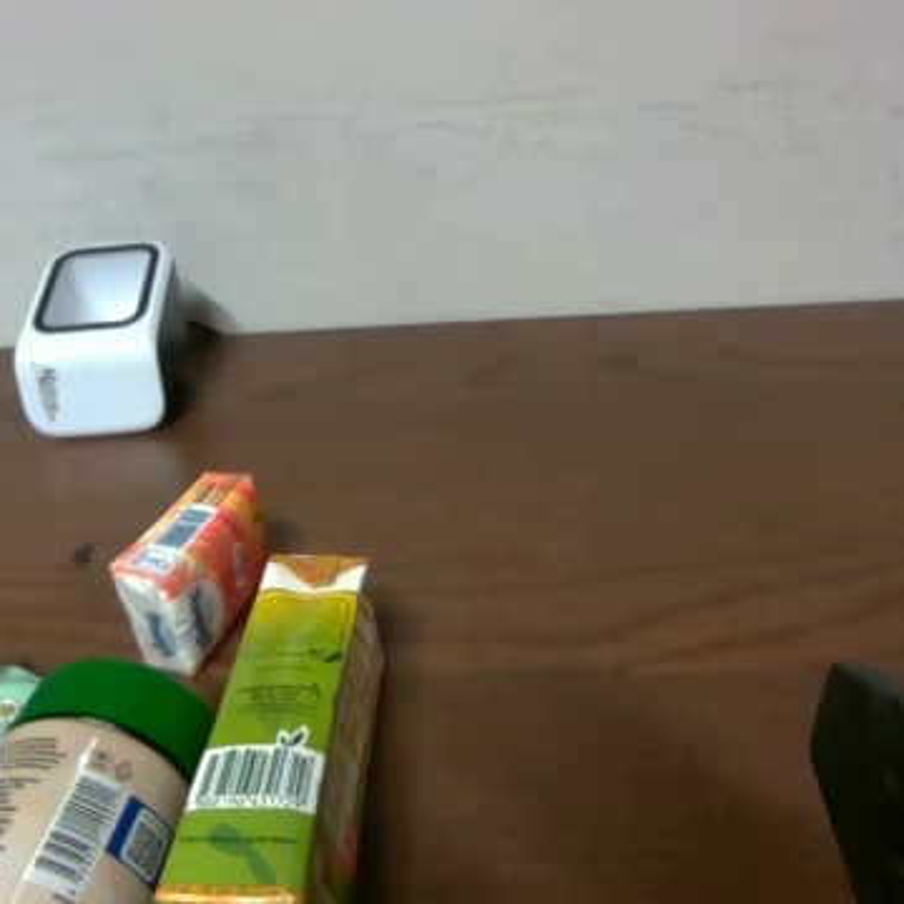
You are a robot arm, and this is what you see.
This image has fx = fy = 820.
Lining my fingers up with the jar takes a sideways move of 7.9 cm left.
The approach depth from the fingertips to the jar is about 9.7 cm.
